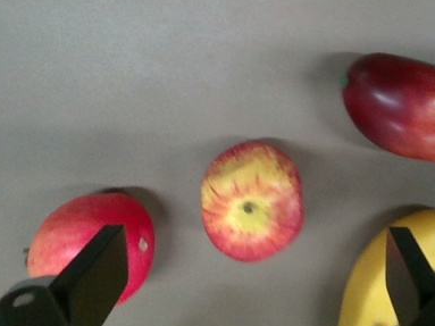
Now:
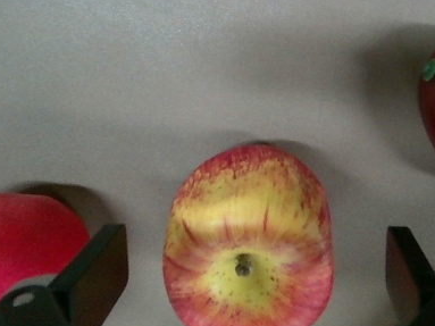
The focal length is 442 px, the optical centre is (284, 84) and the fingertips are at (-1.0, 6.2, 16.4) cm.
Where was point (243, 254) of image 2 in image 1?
[247, 201]
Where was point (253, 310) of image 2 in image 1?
[257, 233]
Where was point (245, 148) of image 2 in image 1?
[242, 144]
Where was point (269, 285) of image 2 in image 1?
[264, 217]
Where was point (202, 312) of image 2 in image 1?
[228, 239]
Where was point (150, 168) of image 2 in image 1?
[182, 169]
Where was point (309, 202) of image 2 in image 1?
[282, 167]
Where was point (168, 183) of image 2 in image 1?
[195, 176]
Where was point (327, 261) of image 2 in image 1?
[297, 199]
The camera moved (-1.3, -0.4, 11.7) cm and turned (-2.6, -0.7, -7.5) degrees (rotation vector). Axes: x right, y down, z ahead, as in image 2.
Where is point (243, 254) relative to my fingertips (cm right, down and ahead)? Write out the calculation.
In image 1: (247, 201)
Lens distortion: small
With the camera's turn undone = (247, 201) rotated by (2.6, 0.7, 7.5) degrees = (239, 174)
Parallax in y = 174 − 254 = -80 px
Pixels from centre = 174 − 84 = 90 px
Depth = (focal length × move down − pixels from centre × move ahead) / parallax = (442 × (-0.4) − 90 × 11.7) / (-80) = (-176.8 − 1053) / (-80) = -1229.8 / (-80) = 15.4 cm
Right of the camera = (x − centre x) × depth / focal length = (243 − 284) × 15.4 / 442 = -1.4 cm
Down from the camera = (y − centre y) × depth / focal length = (254 − 84) × 15.4 / 442 = 5.9 cm
Offset = (right, down, depth) − fingertips = (-1.4, 5.9, 15.4) − (-1.0, 6.2, 16.4) = (-0.4, -0.3, -1.0) cm
Between the fingers? yes
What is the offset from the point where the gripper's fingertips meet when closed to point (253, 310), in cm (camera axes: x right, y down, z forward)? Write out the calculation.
In image 1: (257, 233)
Lens distortion: small
With the camera's turn undone = (257, 233) rotated by (2.6, 0.7, 7.5) degrees = (245, 207)
Parallax in y = 207 − 310 = -103 px
Pixels from centre = 207 − 84 = 123 px
Depth = (focal length × move down − pixels from centre × move ahead) / parallax = (442 × (-0.4) − 123 × 11.7) / (-103) = (-176.8 − 1439.1) / (-103) = -1615.9 / (-103) = 15.7 cm
Right of the camera = (x − centre x) × depth / focal length = (253 − 284) × 15.7 / 442 = -1.1 cm
Down from the camera = (y − centre y) × depth / focal length = (310 − 84) × 15.7 / 442 = 8.0 cm
Offset = (right, down, depth) − fingertips = (-1.1, 8.0, 15.7) − (-1.0, 6.2, 16.4) = (-0.1, 1.8, -0.7) cm
Between the fingers? no
